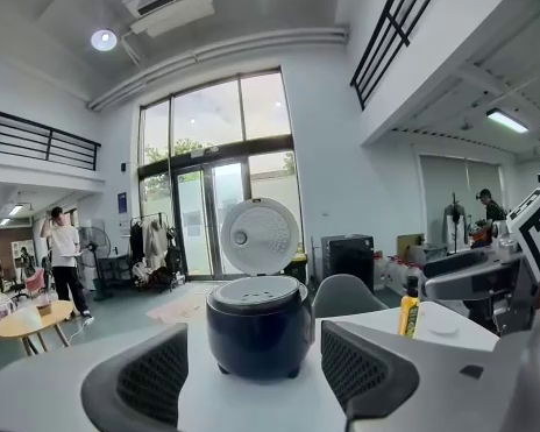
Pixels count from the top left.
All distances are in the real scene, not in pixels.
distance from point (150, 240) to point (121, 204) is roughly 174.7cm
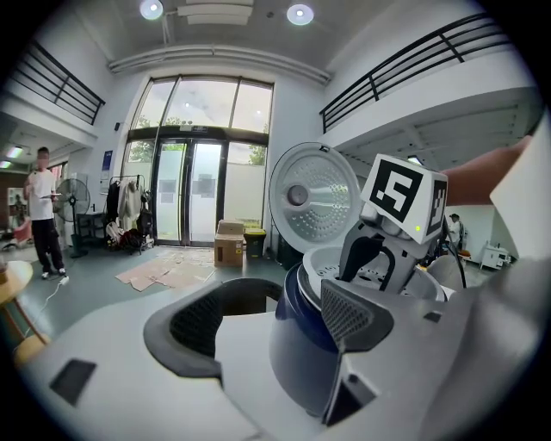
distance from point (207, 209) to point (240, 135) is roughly 214.8cm
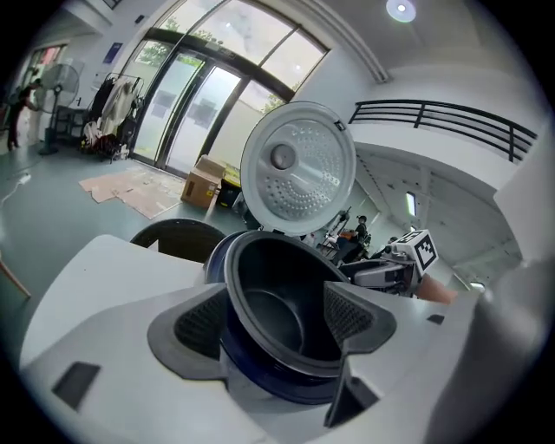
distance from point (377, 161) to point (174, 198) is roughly 490.7cm
